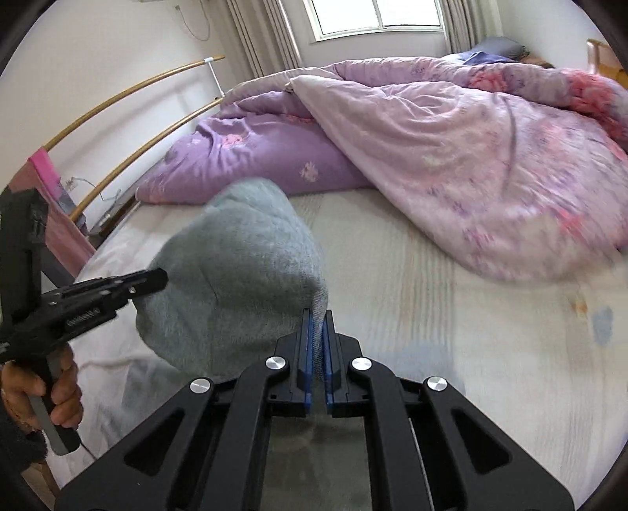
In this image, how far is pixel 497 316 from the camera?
9.43 inches

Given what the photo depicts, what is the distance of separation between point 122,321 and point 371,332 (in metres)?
0.497

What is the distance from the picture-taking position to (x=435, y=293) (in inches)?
11.44

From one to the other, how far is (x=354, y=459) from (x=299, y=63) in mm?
3015

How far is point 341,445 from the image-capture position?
0.192 meters

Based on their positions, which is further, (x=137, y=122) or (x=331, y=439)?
(x=137, y=122)

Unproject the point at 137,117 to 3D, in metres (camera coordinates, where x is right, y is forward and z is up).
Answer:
(-1.464, 1.357, 1.140)

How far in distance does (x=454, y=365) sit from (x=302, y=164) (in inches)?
17.31

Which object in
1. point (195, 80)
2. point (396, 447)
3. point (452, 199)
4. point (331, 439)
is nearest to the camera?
point (396, 447)

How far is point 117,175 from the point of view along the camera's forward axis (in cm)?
108.5

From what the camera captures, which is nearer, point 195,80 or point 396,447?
point 396,447

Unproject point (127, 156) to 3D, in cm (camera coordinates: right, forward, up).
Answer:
(-147.8, 136.7, 77.6)

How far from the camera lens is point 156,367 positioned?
0.971 ft

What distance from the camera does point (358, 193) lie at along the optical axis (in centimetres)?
46.0

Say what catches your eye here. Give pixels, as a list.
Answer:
- garment [235,271]

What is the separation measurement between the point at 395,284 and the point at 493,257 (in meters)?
0.154

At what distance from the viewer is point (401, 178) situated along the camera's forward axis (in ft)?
1.226

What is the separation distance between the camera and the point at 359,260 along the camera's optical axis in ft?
1.172
